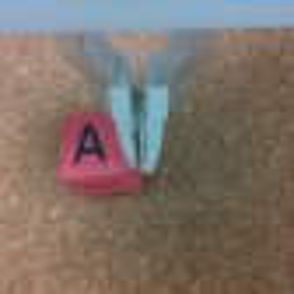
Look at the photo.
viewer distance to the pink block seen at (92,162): 6.8 inches
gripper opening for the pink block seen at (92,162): 1.2 inches
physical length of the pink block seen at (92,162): 1.7 inches
